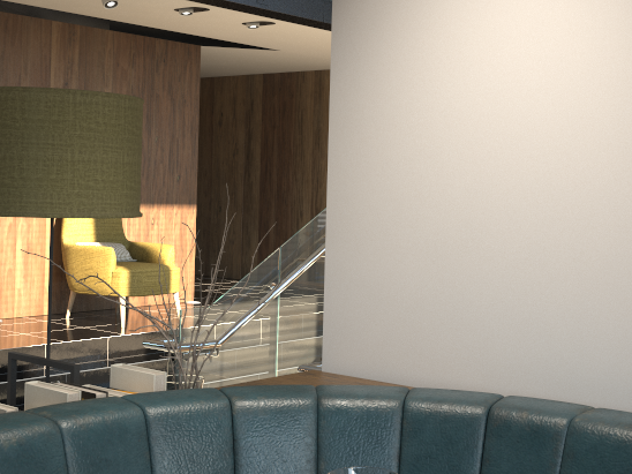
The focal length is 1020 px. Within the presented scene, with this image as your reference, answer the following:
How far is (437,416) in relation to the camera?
6.56 feet

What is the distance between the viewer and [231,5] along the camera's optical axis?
823 centimetres

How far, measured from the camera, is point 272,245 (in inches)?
520

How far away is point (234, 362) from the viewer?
237 inches

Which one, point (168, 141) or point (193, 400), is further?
point (168, 141)

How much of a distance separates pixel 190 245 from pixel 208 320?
16.7 feet

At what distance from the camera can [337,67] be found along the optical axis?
8.14 ft

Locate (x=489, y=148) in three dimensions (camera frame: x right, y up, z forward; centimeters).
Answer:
(38, 19, 219)

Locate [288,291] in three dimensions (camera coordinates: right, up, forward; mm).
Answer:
(-162, -330, 6329)

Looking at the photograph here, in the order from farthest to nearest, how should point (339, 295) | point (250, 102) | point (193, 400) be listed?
point (250, 102) → point (339, 295) → point (193, 400)

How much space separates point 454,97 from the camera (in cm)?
225

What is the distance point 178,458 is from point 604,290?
0.89 meters

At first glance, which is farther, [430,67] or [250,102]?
[250,102]

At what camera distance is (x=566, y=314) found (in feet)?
6.80

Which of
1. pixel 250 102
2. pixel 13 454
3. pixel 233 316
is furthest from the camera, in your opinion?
pixel 250 102

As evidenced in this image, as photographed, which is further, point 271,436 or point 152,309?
point 152,309

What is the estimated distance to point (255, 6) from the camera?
27.1 feet

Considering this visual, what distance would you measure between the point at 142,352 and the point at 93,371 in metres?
0.72

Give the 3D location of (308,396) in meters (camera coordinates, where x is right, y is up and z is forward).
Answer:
(-0.01, -0.32, 2.06)

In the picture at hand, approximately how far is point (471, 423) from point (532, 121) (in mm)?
640

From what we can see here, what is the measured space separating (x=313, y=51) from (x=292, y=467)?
9237 millimetres

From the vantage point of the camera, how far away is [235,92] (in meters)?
13.6

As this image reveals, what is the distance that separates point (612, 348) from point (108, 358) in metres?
6.81
